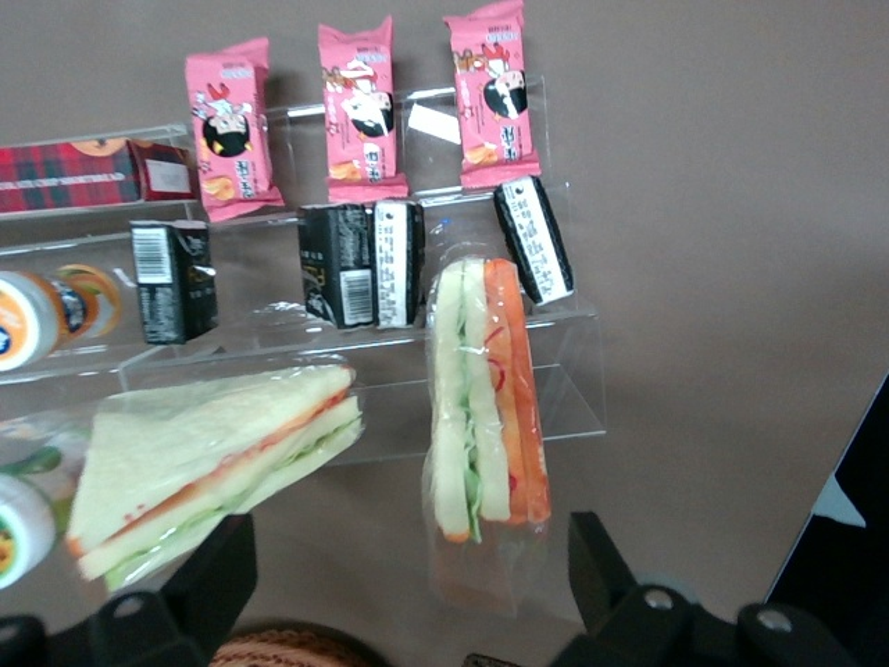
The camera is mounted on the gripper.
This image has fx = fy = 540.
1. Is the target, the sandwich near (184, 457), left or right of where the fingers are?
Left.
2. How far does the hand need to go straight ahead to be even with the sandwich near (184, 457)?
3.6 inches.
